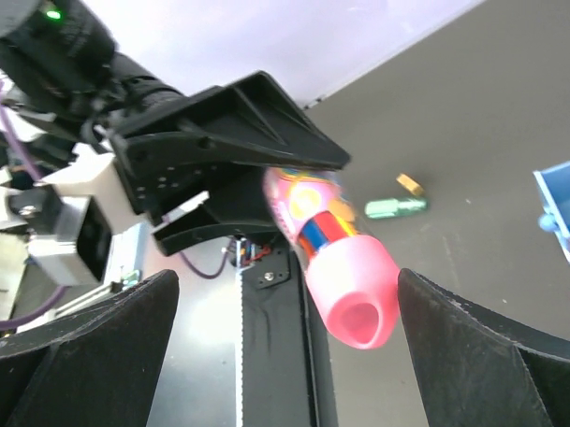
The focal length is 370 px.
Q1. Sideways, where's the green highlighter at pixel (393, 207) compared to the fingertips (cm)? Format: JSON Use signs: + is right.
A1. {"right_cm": 13.8}

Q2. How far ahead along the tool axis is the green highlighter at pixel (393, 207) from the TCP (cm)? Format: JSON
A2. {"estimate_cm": 26.4}

